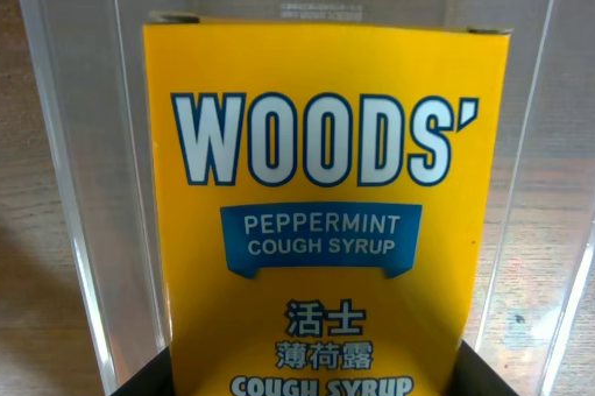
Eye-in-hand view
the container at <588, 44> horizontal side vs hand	right
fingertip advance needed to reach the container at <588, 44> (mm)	116
